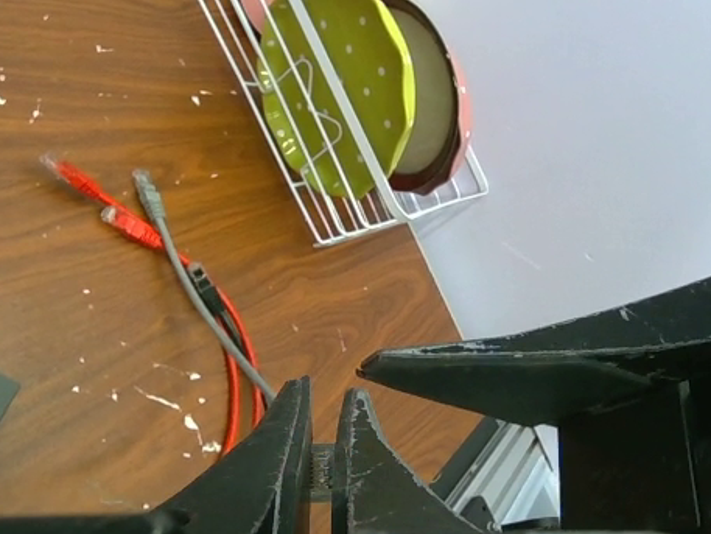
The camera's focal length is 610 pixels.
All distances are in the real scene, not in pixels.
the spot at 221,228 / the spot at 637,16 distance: 0.502 metres
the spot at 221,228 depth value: 0.525 metres
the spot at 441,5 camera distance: 0.772 metres
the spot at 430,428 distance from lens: 0.649 metres
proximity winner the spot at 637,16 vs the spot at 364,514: the spot at 364,514
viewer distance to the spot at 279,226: 0.585 metres
